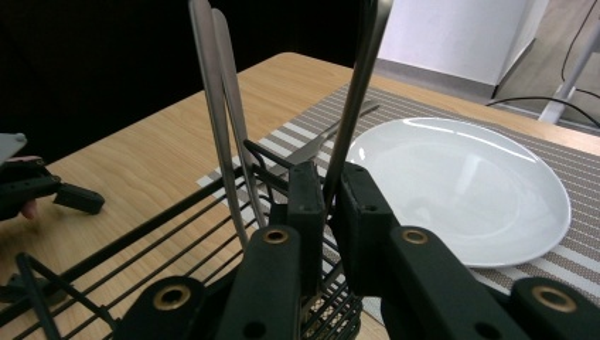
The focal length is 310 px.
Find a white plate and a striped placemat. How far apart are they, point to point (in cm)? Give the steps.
White plate: pixel (467, 184), depth: about 30.3 cm
Striped placemat: pixel (580, 166), depth: about 31.6 cm
Difference across the image: about 12.7 cm
Depth difference = 31.6 - 30.3 = 1.3 cm
Distance = sqrt(difference across the image^2 + depth difference^2) = sqrt(12.7^2 + 1.3^2) = 12.8 cm
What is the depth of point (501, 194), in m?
0.291
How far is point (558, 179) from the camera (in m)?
0.282
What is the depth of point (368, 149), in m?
0.343
